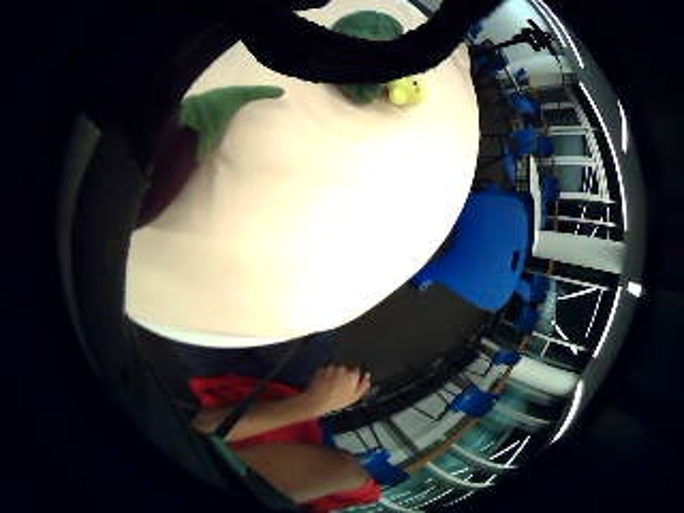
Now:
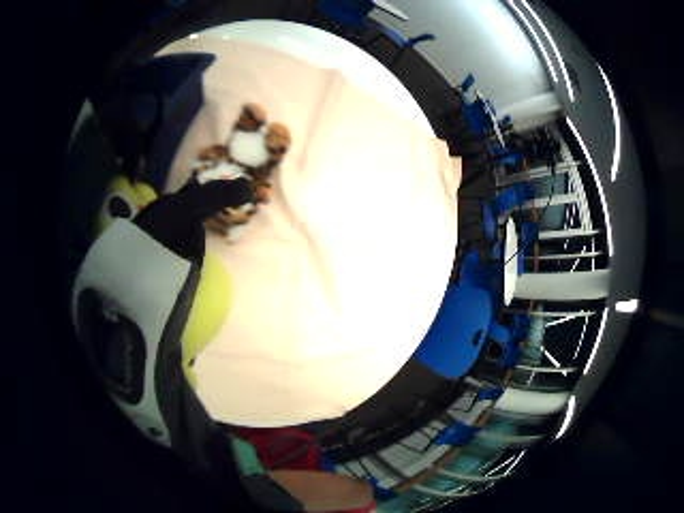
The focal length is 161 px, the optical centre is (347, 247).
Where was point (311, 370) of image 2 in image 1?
[267, 181]
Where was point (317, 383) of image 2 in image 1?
[279, 218]
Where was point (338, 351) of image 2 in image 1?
[320, 153]
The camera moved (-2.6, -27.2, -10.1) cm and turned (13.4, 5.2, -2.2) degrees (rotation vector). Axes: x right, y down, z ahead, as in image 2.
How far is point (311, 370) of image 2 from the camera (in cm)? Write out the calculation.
Same point in image 1: (267, 181)
Lens distortion: too large to triangulate
Depth: about 25.4 cm
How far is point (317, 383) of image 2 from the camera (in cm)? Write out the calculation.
Same point in image 1: (279, 218)
Lens distortion: too large to triangulate
Depth: about 25.8 cm
